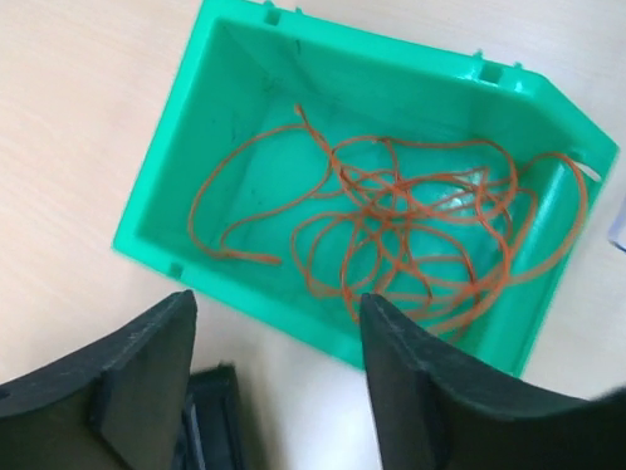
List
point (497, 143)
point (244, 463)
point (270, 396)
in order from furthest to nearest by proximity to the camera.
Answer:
point (270, 396) > point (244, 463) > point (497, 143)

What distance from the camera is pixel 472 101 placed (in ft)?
0.622

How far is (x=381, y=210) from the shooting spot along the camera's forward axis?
0.254 m

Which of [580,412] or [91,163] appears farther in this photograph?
[91,163]

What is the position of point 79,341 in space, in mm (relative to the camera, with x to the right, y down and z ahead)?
(-149, 68, 306)

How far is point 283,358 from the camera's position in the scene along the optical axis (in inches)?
10.51

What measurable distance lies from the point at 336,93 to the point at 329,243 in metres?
0.076

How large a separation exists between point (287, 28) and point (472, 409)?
0.175 meters

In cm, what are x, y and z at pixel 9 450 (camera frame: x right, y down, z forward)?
(-3.4, 2.4, 5.3)

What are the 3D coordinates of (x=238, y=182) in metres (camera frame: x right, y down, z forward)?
(-0.042, -0.029, 0.275)

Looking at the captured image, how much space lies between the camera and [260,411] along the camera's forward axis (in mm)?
269

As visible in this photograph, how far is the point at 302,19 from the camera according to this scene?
0.198 metres

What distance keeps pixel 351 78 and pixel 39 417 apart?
0.606 ft

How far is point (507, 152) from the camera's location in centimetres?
22.1

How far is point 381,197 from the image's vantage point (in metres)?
0.254

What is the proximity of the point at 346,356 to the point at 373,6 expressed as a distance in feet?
0.616

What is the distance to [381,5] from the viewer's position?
0.869 feet

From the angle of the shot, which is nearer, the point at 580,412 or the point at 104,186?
the point at 580,412

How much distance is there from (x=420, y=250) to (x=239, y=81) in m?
0.121

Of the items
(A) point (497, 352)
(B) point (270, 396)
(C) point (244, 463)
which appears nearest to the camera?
(A) point (497, 352)

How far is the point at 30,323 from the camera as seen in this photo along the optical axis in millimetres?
318

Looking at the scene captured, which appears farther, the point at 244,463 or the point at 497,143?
the point at 244,463

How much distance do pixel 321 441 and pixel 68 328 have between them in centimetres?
17.7
